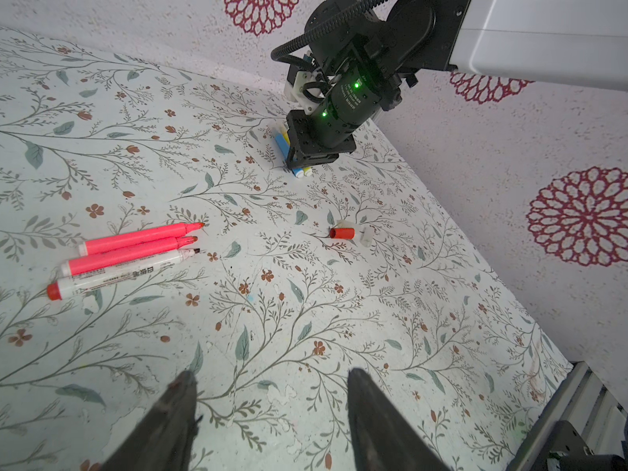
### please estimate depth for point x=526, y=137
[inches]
24.6 inches

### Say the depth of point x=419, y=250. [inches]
20.9 inches

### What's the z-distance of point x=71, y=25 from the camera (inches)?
14.8 inches

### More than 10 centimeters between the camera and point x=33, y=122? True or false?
true

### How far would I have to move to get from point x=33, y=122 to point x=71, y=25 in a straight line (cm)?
24.3 centimeters

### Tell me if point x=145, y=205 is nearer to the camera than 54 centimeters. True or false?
true

